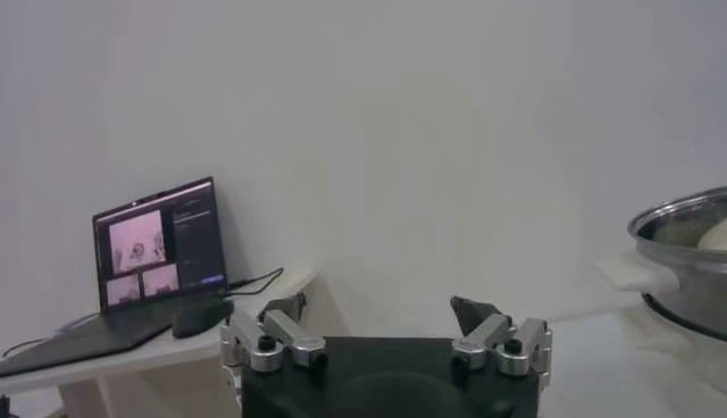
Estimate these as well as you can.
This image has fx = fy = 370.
For the laptop at column 160, row 256 and the surface at column 585, row 264, which is farther from the camera?
=> The laptop at column 160, row 256.
I wonder if the surface at column 520, row 177 is further away from the camera than the surface at column 167, row 149. (Y/N)
=> N.
Is it the surface at column 409, row 302 or the surface at column 581, row 66 that's farther from the camera?
=> The surface at column 409, row 302.
So how far away from us is the surface at column 381, row 51 in this picture, in inches?
=> 28.9 in.
